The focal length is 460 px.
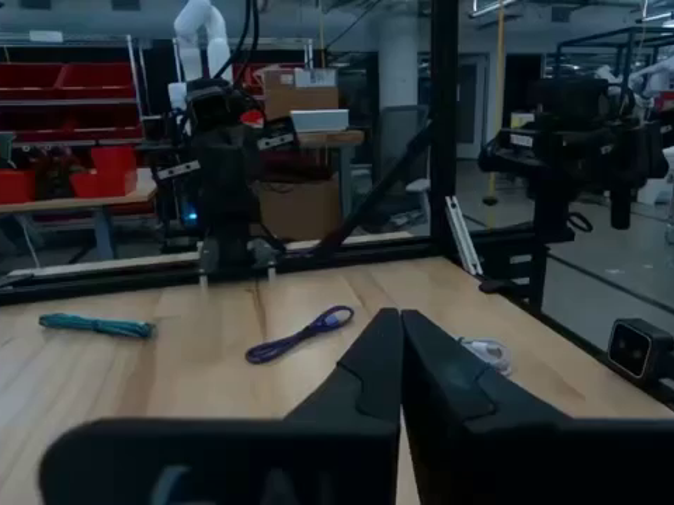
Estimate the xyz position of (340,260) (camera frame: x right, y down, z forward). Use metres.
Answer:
(0.007, 0.013, 0.793)

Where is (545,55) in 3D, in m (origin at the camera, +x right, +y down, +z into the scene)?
(2.147, -2.031, 4.543)

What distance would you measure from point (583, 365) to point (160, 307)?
545 millimetres

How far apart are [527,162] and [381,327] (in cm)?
86.8

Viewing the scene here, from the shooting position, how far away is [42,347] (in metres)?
0.562

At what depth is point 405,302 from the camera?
2.081 feet

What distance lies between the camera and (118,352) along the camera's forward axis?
536mm

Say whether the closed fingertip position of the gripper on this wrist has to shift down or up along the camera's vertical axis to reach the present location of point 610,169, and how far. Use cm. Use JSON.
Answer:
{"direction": "up", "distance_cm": 15.0}

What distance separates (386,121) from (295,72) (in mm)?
583

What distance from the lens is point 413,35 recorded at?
14.073ft

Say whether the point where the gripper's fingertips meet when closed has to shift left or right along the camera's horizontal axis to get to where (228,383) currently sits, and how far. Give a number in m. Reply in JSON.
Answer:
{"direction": "left", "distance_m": 0.126}

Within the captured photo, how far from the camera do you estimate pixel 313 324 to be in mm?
567

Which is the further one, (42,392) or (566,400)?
(42,392)

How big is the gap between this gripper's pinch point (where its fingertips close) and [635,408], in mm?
389

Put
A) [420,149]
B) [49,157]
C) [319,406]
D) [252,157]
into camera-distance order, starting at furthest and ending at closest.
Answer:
1. [49,157]
2. [420,149]
3. [252,157]
4. [319,406]

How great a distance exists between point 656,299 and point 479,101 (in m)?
2.733

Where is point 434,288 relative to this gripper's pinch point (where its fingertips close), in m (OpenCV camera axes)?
(0.130, 0.034, 0.567)

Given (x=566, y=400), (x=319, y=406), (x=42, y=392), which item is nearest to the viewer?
(x=319, y=406)

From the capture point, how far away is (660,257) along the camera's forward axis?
2.980 m

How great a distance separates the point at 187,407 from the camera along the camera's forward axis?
428 mm

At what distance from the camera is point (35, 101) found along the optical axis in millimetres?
3643

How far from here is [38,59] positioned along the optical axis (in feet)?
13.163

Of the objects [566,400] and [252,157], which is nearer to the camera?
[566,400]

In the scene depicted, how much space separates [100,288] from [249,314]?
10.70 inches

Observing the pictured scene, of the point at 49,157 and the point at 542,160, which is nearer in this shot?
the point at 542,160

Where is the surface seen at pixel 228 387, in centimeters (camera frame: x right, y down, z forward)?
(-10.7, 13.4, 45.5)

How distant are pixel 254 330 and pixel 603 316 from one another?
2186 millimetres
